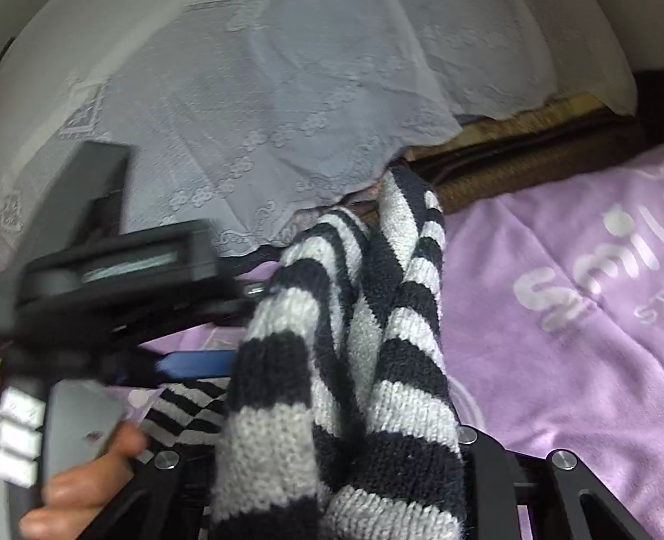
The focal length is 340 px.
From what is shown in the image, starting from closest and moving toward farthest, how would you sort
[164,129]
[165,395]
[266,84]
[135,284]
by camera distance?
[135,284] → [165,395] → [266,84] → [164,129]

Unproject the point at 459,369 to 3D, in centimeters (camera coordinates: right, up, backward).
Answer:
(8.6, -6.8, -20.8)

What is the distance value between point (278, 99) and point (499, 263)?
0.47 meters

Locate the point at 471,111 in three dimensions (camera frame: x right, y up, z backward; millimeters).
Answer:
(221, 264, -466)

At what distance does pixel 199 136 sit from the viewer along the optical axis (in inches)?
23.32

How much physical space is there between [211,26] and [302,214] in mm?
445

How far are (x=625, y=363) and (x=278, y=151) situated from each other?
580mm

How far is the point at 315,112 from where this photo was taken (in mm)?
526

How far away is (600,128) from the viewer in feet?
1.45

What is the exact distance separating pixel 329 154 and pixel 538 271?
1.335ft

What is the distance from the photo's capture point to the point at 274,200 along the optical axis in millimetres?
612

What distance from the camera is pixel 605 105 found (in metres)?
0.42

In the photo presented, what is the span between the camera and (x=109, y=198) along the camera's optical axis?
0.12 metres

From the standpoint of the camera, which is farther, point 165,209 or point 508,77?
point 165,209

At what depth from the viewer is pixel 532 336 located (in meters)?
0.20

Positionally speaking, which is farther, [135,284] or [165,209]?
[165,209]

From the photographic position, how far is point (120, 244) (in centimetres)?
8.1
